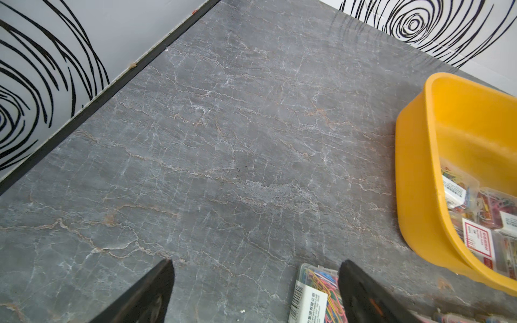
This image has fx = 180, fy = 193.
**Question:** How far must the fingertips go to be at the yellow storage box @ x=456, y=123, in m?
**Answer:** Roughly 0.391 meters.

